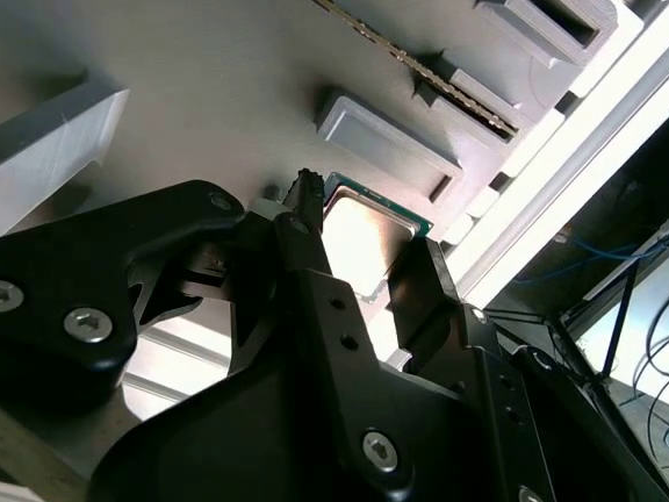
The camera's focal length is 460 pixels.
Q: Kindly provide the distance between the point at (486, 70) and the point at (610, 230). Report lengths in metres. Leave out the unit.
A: 1.235
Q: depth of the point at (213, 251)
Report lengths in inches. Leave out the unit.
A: 4.2
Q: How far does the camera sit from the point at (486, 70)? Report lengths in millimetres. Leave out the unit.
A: 171
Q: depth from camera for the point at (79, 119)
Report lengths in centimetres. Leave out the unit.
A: 14.5
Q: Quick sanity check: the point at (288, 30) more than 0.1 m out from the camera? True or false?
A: true
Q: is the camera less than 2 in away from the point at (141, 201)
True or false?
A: false
